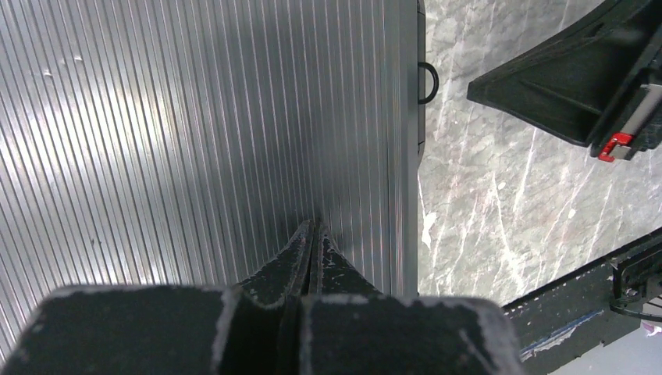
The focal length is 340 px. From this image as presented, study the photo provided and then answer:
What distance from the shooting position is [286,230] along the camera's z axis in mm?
150

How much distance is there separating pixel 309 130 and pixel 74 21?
91mm

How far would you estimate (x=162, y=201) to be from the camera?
0.136 meters

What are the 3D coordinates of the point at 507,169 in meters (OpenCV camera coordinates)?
(0.163, -0.018, 0.308)

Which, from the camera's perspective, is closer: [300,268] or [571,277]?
[300,268]

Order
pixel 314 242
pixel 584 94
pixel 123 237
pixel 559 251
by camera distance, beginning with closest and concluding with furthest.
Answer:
pixel 314 242 < pixel 123 237 < pixel 584 94 < pixel 559 251

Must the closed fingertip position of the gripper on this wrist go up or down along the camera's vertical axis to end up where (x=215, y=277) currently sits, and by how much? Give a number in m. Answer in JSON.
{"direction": "down", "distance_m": 0.021}

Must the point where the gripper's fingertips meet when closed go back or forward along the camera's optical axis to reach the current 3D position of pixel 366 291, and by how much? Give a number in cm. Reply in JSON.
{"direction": "back", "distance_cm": 7.1}

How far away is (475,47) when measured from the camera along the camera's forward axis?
0.268 metres

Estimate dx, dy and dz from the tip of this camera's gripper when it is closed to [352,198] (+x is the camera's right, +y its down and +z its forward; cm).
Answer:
(1.6, -1.4, 0.6)

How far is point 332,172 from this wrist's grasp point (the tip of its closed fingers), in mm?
26

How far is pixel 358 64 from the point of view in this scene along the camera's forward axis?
0.144 metres

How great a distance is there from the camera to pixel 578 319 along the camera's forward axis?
0.395 m

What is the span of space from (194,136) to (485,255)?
29.4cm

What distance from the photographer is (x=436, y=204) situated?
29.3cm

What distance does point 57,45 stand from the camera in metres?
0.116

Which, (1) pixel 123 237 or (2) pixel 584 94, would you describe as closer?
(1) pixel 123 237

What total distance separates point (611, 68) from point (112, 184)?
0.246 m

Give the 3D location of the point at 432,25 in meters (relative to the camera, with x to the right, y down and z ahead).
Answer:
(0.077, -0.123, 0.251)

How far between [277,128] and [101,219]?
7.9cm

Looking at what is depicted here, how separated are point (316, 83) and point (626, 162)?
392 mm

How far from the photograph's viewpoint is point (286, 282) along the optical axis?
8.1cm

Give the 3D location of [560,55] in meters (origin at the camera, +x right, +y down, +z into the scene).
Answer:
(0.130, -0.075, 0.188)

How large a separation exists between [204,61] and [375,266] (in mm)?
118

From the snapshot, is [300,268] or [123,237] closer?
[300,268]

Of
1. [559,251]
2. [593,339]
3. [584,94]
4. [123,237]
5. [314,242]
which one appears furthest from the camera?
[593,339]

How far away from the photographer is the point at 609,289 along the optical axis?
0.402 metres
